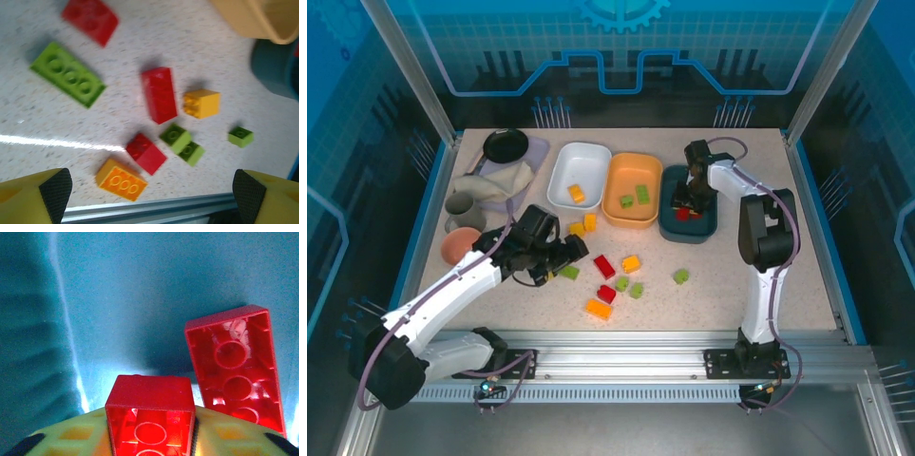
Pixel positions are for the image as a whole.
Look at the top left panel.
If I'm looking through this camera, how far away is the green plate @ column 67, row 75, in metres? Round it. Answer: 0.17 m
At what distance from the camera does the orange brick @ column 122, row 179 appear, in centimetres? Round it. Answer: 22 cm
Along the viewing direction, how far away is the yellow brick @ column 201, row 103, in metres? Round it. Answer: 0.24 m
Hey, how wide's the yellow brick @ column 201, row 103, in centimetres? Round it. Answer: 5 cm
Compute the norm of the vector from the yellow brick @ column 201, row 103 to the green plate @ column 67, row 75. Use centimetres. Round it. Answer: 16 cm
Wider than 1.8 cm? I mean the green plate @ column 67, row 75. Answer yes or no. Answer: yes
